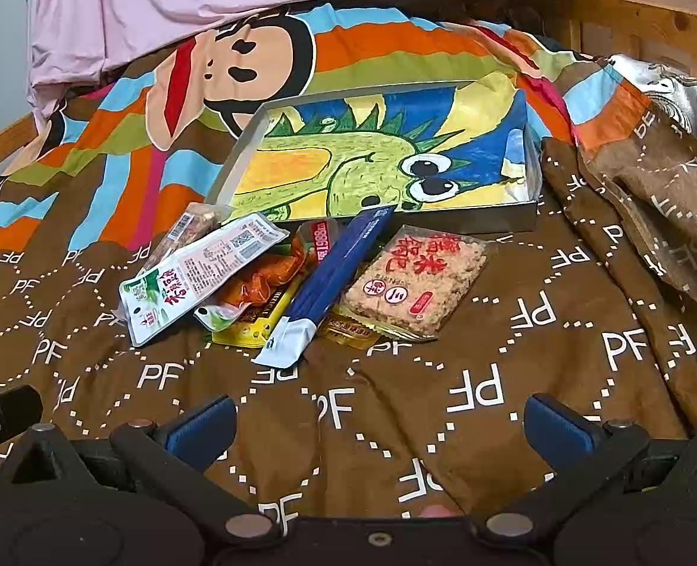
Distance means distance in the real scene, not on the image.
Operator: Straight-line distance, pixel (130,2) to pixel (315,94)? Use a full sentence.
Robot: Taking depth into account, pixel (130,2) and pixel (315,94) are 57.5 centimeters apart.
Operator: If I'm looking through this camera, how far away is pixel (294,136)? Use a full sentence.
Robot: Seen from the camera, pixel (294,136) lies at a depth of 58.6 centimeters.
Operator: How far does the camera sit from pixel (55,442)? Tell me briefly.
Robot: The z-distance from the camera to pixel (55,442) is 7.2 centimeters.
Operator: From where this photo was taken, how far away is pixel (356,364)? Tell me briefly.
Robot: The camera depth at pixel (356,364) is 27.5 centimeters.
Operator: If I drew a straight line from pixel (608,43) to pixel (294,136), how long would it be? Use a full sentence.
Robot: Taking depth into account, pixel (608,43) and pixel (294,136) are 52.8 centimeters apart.
Operator: So how far away from us is pixel (618,95) in this picture? Tell me briefly.
Robot: The photo places pixel (618,95) at a depth of 40.6 centimeters.
Operator: What distance is pixel (130,2) from the camera at? Tell me briefly.
Robot: The distance between the lens and pixel (130,2) is 73.8 centimeters.
